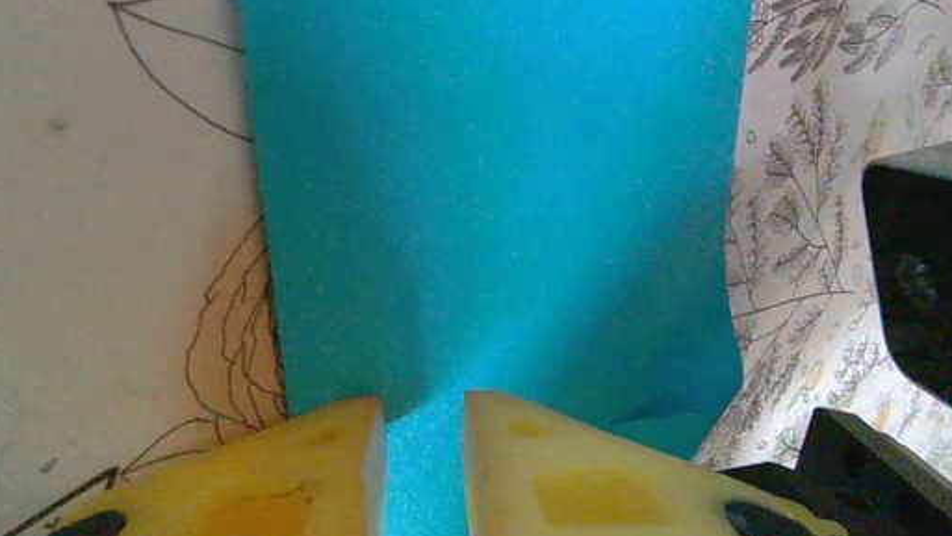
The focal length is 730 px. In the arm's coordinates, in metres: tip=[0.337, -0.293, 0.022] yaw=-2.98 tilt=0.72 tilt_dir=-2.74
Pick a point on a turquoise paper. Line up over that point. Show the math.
Turquoise paper: at (498, 38)
Going straight down, the gripper lands at: (402, 412)
Offset right in the picture ≈ 0.014 m
Offset up in the picture ≈ 0.049 m
Picture right, in the arm's axes = (cos(yaw), sin(yaw)) = (cos(-2.98), sin(-2.98)) = (-0.987, -0.161)
Picture up, in the arm's axes = (-sin(yaw), cos(yaw)) = (0.161, -0.987)
Move = offset right × picture right + offset up × picture up = 0.014 × (-0.987, -0.161) + 0.049 × (0.161, -0.987) = (-0.006, -0.051) m
Target = tip + move = (0.337, -0.293) + (-0.006, -0.051) = (0.331, -0.344) m
Distance to move = √((-0.006)² + (-0.051)²) = 0.051 m
Lined up to begin with (within 0.02 m)? 0.051 ≥ 0.02, so no
